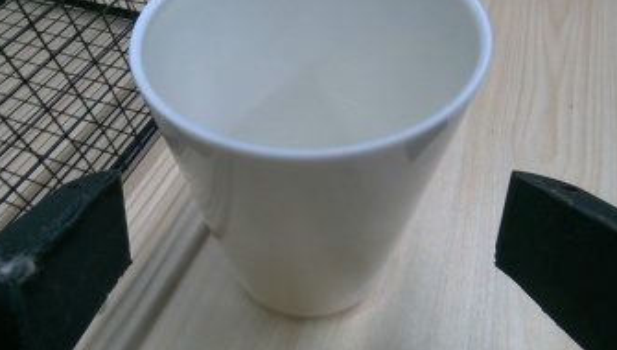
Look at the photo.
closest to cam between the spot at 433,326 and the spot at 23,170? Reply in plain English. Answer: That's the spot at 433,326.
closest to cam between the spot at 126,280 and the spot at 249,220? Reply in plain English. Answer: That's the spot at 249,220.
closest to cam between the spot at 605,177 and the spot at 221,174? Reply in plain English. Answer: That's the spot at 221,174.
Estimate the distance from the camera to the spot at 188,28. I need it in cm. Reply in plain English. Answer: About 9.8 cm from the camera.
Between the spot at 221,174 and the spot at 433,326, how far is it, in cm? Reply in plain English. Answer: Roughly 11.0 cm.
